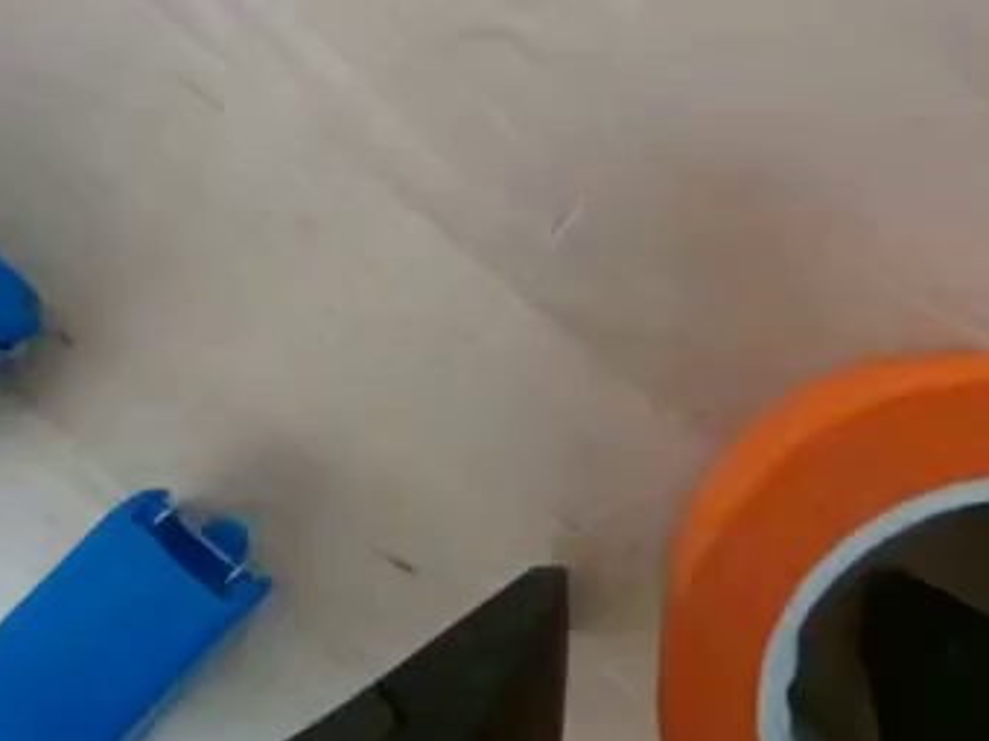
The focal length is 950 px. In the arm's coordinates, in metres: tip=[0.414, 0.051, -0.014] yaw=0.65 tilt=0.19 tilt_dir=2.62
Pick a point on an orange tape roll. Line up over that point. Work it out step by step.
Orange tape roll: at (914, 439)
Spot straight below the gripper: (731, 615)
Error right in the picture ≈ 0.015 m
Error up in the picture ≈ 0.025 m
Picture right, in the arm's axes = (cos(yaw), sin(yaw)) = (cos(0.65), sin(0.65)) = (0.796, 0.605)
Picture up, in the arm's axes = (-sin(yaw), cos(yaw)) = (-0.605, 0.796)
Move = error right * picture right + error up * picture up = 0.015 * (0.796, 0.605) + 0.025 * (-0.605, 0.796) = (-0.003, 0.029) m
Target = tip + move = (0.414, 0.051) + (-0.003, 0.029) = (0.411, 0.080) m
Distance to move = sqrt((-0.003)^2 + 0.029^2) = 0.029 m
Lined up before the move (within 0.02 m)? 0.029 >= 0.02, so no
